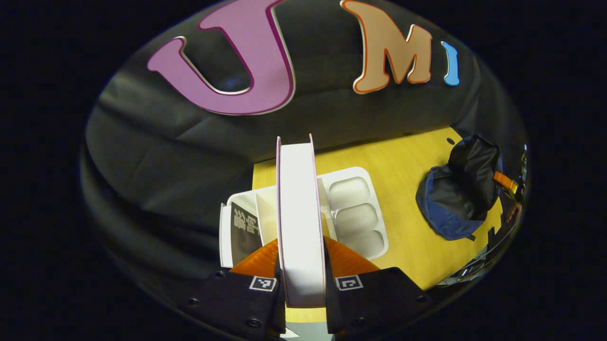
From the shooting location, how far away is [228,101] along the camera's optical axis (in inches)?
9.77

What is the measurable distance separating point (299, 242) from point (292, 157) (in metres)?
0.084

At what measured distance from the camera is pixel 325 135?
460mm

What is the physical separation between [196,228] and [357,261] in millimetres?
662

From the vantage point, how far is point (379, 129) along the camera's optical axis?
473mm

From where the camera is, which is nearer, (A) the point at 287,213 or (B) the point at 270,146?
(A) the point at 287,213

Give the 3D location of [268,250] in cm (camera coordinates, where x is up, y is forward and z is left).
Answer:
(-7.1, 10.6, 2.8)

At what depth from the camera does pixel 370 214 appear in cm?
30.6

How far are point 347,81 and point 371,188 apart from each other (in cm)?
28.3

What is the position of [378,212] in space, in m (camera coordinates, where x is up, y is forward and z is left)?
(-0.098, 0.295, -0.164)

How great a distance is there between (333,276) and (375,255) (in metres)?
0.272

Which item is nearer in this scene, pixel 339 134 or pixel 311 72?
pixel 311 72

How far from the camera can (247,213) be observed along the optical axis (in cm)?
33.0

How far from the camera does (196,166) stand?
397 millimetres

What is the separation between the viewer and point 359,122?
16.76 inches

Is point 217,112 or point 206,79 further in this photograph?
point 217,112

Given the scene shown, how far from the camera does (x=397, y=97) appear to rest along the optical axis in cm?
33.5

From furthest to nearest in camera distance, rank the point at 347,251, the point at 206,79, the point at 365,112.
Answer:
the point at 365,112, the point at 206,79, the point at 347,251

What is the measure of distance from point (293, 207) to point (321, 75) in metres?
0.296

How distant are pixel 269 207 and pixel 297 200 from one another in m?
0.290

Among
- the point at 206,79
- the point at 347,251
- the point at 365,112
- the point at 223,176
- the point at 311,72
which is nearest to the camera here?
the point at 347,251

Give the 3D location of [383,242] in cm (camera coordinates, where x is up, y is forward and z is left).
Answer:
(-17.1, 26.7, -17.4)

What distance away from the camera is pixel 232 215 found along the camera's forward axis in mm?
268
